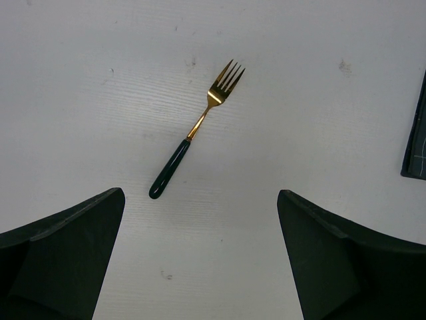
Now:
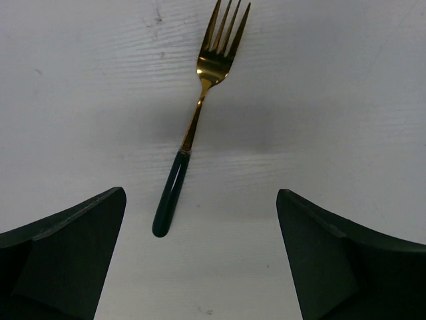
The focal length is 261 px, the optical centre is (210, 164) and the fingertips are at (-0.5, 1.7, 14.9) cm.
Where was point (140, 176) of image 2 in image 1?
[151, 151]
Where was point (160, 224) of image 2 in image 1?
[156, 188]
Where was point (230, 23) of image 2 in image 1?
[232, 76]
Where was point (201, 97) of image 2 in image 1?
[206, 110]
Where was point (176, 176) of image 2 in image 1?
[177, 154]
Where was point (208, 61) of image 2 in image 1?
[214, 92]
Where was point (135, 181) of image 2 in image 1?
[146, 154]
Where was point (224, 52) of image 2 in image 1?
[225, 89]
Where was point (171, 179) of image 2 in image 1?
[174, 156]
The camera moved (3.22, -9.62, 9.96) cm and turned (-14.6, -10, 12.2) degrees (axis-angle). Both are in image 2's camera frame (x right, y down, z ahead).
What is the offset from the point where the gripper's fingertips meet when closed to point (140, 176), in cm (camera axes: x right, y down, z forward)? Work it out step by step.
Same point in image 1: (151, 151)
Lens distortion: small
Without the rotation = (151, 151) rotated by (14.6, 10, -12.2) degrees = (187, 92)
Shift in y = 92 − 176 = -84 px
Pixels from centre = 92 − 164 = -72 px
Depth = (focal length × move down − pixels from centre × move ahead) ÷ shift = (261 × (-9.62) − (-72) × 9.96) ÷ (-84) = (-2510.82 − (-717.12)) ÷ (-84) = -1793.7 ÷ (-84) = 21.4 cm
Right of the camera = (x − centre x) × depth ÷ focal length = (140 − 210) × 21.4 ÷ 261 = -5.7 cm
Down from the camera = (y − centre y) × depth ÷ focal length = (176 − 164) × 21.4 ÷ 261 = 1.0 cm
From the fingertips = (right, down, depth) − fingertips = (-5.7, 1.0, 21.4) − (-0.5, 1.7, 14.9) = (-5.2, -0.7, 6.5) cm
Between the fingers? no
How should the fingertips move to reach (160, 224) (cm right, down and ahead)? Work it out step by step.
Same point in image 1: (156, 188)
Lens distortion: small
Without the rotation = (156, 188) rotated by (14.6, 10, -12.2) degrees = (201, 128)
Shift in y = 128 − 224 = -96 px
Pixels from centre = 128 − 164 = -36 px
Depth = (focal length × move down − pixels from centre × move ahead) ÷ shift = (261 × (-9.62) − (-36) × 9.96) ÷ (-96) = (-2510.82 − (-358.56)) ÷ (-96) = -2152.26 ÷ (-96) = 22.4 cm
Right of the camera = (x − centre x) × depth ÷ focal length = (160 − 210) × 22.4 ÷ 261 = -4.3 cm
Down from the camera = (y − centre y) × depth ÷ focal length = (224 − 164) × 22.4 ÷ 261 = 5.1 cm
From the fingertips = (right, down, depth) − fingertips = (-4.3, 5.1, 22.4) − (-0.5, 1.7, 14.9) = (-3.8, 3.4, 7.5) cm
Between the fingers? no
